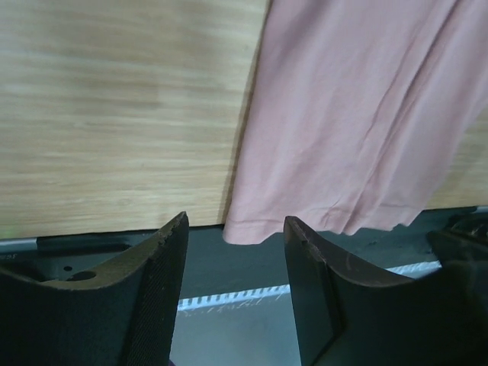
Query: How long is a straight line from the fingertips to the pink cloth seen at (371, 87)?
Result: 6.5 inches away.
